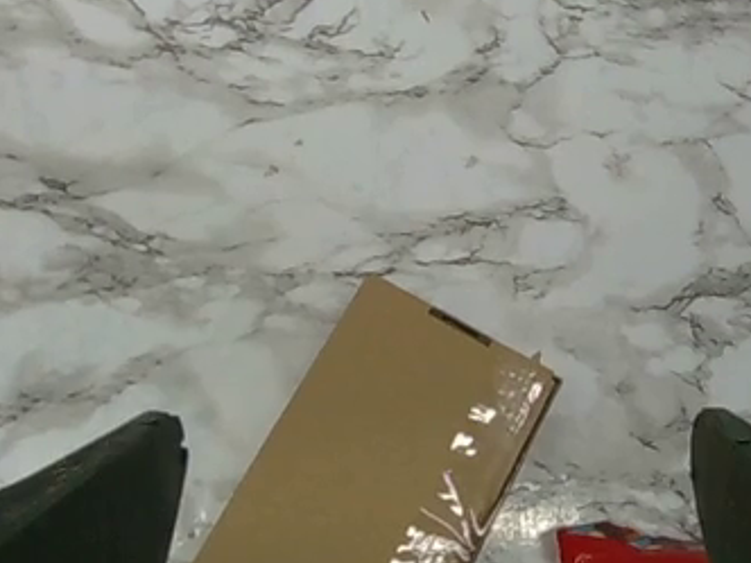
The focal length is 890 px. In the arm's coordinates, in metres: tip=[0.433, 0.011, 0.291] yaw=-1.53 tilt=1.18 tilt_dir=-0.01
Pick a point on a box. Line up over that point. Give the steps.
Box: at (356, 525)
Spot straight below the gripper: (389, 529)
Error right in the image ≈ -0.013 m
Error up in the image ≈ 0.002 m
Image right, in the arm's axes = (cos(yaw), sin(yaw)) = (cos(-1.53), sin(-1.53)) = (0.041, -0.999)
Image up, in the arm's axes = (-sin(yaw), cos(yaw)) = (0.999, 0.041)
Move = error right × image right + error up × image up = -0.013 × (0.041, -0.999) + 0.002 × (0.999, 0.041) = (0.001, 0.013) m
Target = tip + move = (0.433, 0.011) + (0.001, 0.013) = (0.434, 0.024) m
Distance to move = √(0.001² + 0.013²) = 0.013 m
Lined up before the move (within 0.02 m)? 0.013 < 0.02, so yes
